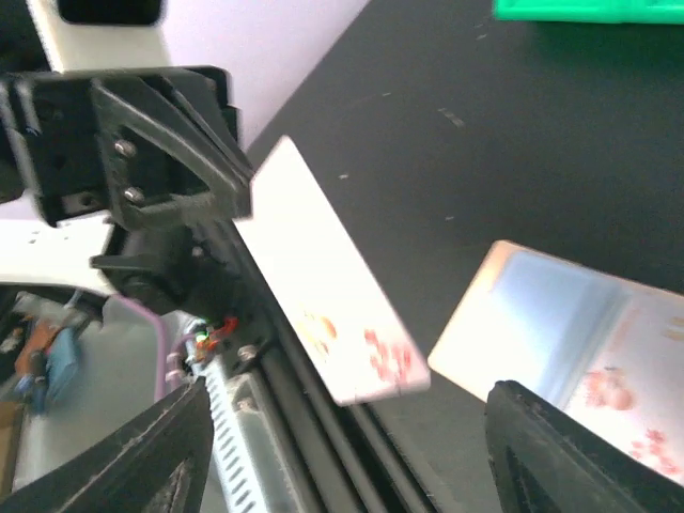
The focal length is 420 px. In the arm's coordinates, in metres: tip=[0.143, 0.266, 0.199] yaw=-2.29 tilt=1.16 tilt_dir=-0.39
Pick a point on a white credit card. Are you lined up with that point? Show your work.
White credit card: pixel (367, 358)
Going straight down, the gripper lands at: (562, 480)
Gap right in the picture ≈ -0.015 m
Gap up in the picture ≈ 0.023 m
Picture right, in the arm's axes = (cos(yaw), sin(yaw)) = (cos(-2.29), sin(-2.29)) = (-0.659, -0.752)
Picture up, in the arm's axes = (-sin(yaw), cos(yaw)) = (0.752, -0.659)
Move = gap right · picture right + gap up · picture up = -0.015 · (-0.659, -0.752) + 0.023 · (0.752, -0.659) = (0.027, -0.004) m
New position = tip + move = (0.143, 0.266) + (0.027, -0.004) = (0.170, 0.262) m
Distance to move = √(0.027² + (-0.004)²) = 0.027 m
Lined up (within 0.02 m)? 0.027 ≥ 0.02, so no
